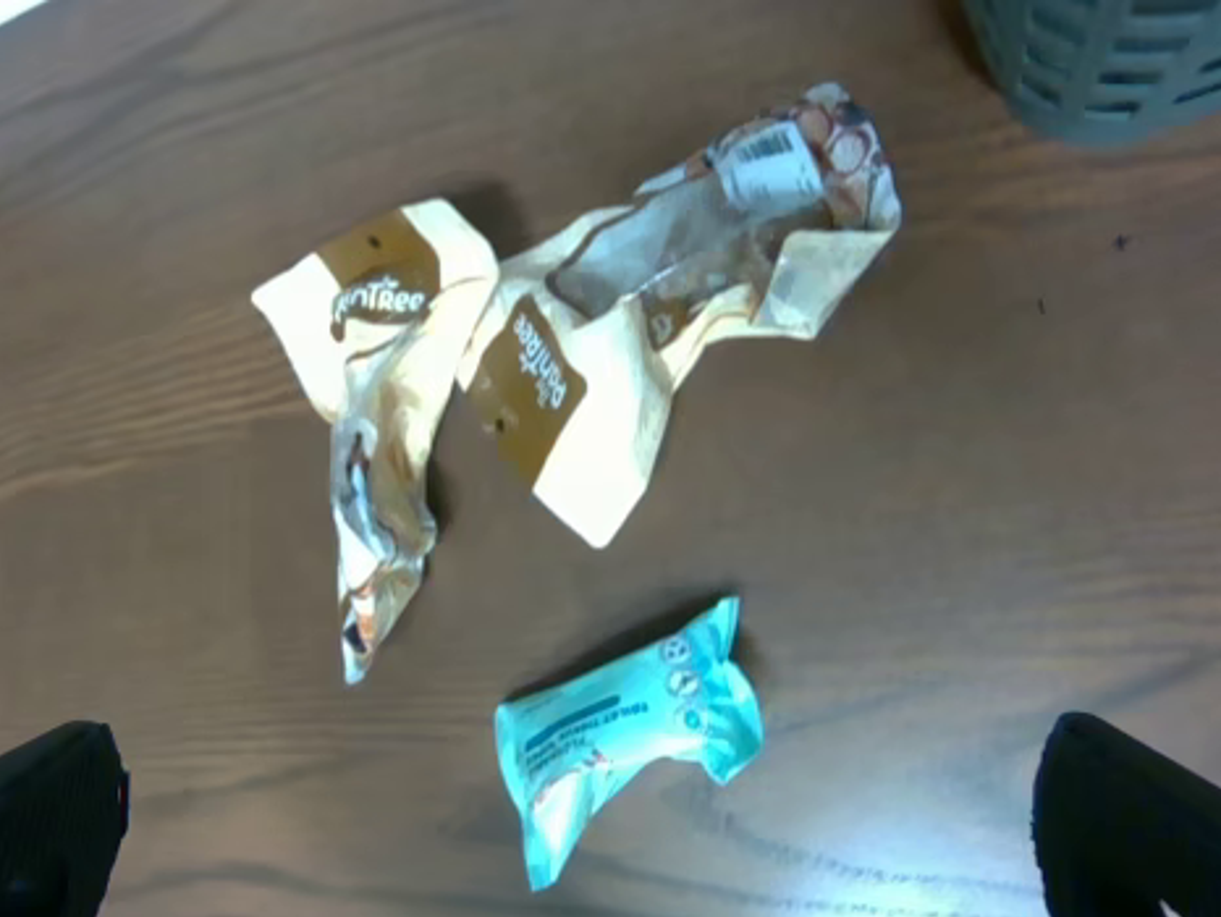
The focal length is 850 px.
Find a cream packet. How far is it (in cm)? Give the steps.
Pixel: (737, 250)
Endpoints: (504, 454), (852, 106)
Span in pixels = √((852 − 504)² + (454 − 106)²) = 492 px
True span ≈ 21.7 cm
Depth = focal length × true span / span in pixels = 850 × 21.7 / 492 = 37.5 cm
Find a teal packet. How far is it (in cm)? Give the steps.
Pixel: (661, 706)
Endpoints: (515, 799), (751, 687)
Span in pixels = √((751 − 515)² + (799 − 687)²) = 261 px
True span ≈ 10.9 cm
Depth = focal length × true span / span in pixels = 850 × 10.9 / 261 = 35.5 cm
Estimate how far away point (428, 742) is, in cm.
41.8
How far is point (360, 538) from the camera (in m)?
0.365
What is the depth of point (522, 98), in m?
0.450
